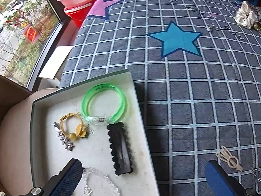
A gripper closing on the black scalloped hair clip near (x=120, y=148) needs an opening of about 2.8 cm.
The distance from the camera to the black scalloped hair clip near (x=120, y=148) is 21.8 cm.
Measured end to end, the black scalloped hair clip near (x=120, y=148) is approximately 8.0 cm.
